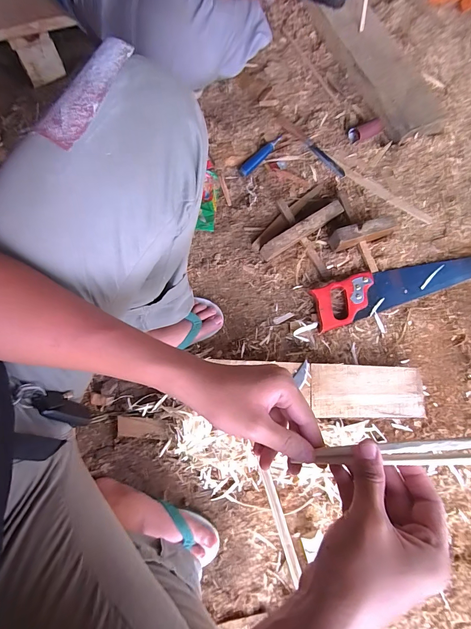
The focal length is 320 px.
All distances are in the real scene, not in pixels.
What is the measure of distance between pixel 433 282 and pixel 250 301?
0.379 meters

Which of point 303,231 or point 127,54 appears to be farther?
point 303,231

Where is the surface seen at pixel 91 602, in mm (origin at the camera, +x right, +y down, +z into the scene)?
(-136, 271, 302)

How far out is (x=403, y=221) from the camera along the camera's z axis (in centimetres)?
69.8

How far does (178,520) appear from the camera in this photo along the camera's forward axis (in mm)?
577

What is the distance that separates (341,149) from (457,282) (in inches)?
15.31

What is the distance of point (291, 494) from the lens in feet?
1.869

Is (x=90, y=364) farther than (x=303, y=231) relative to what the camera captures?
No

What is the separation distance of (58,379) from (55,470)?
111 millimetres

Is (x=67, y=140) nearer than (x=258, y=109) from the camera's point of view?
Yes

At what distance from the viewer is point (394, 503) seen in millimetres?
261

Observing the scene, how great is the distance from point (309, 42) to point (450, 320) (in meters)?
0.776

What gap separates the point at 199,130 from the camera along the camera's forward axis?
304mm

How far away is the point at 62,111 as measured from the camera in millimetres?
269

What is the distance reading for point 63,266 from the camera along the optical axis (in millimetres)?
314

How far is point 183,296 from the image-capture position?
1.680 ft

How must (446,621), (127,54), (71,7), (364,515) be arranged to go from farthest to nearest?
(71,7)
(446,621)
(127,54)
(364,515)

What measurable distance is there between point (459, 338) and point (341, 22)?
2.713 ft

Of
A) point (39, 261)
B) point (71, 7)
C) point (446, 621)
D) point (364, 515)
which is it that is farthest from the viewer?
point (71, 7)

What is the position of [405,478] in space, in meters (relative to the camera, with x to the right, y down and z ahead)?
(0.141, 0.136, 0.266)

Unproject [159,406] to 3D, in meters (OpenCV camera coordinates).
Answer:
(-0.145, 0.175, 0.610)

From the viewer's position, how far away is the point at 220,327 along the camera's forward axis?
2.180 ft

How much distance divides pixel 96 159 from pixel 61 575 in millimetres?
395
